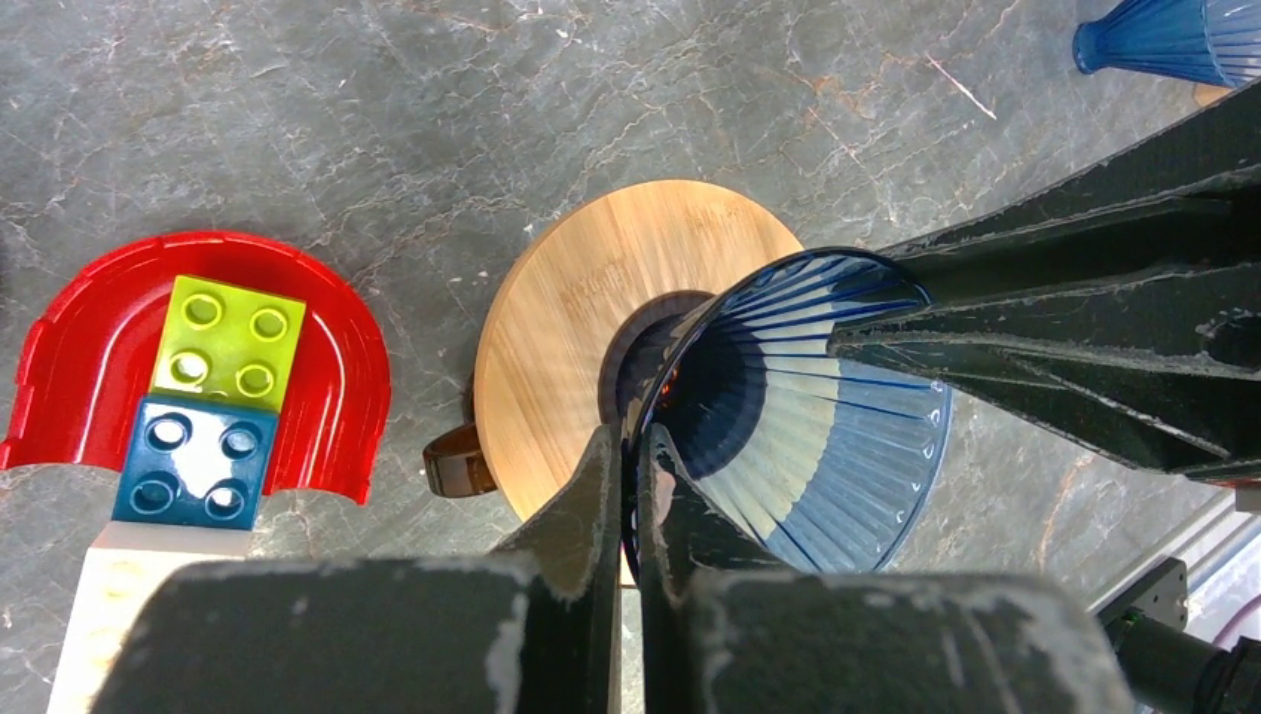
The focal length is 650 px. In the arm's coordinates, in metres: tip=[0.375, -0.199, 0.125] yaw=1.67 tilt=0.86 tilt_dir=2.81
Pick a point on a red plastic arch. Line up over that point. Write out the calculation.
Red plastic arch: pixel (75, 372)
Spot straight below the gripper: (584, 415)
Error right in the image ≈ -0.127 m
Error up in the image ≈ 0.012 m
Image right, in the arm's axes = (cos(yaw), sin(yaw)) = (cos(1.67), sin(1.67)) = (-0.099, 0.995)
Image up, in the arm's axes = (-sin(yaw), cos(yaw)) = (-0.995, -0.099)
Move = error right × image right + error up × image up = -0.127 × (-0.099, 0.995) + 0.012 × (-0.995, -0.099) = (0.001, -0.128) m
Target = tip + move = (0.375, -0.199) + (0.001, -0.128) = (0.376, -0.327) m
Length of the move = √(0.001² + (-0.128)²) = 0.128 m
Lined up already (within 0.02 m)? 0.128 ≥ 0.02, so no
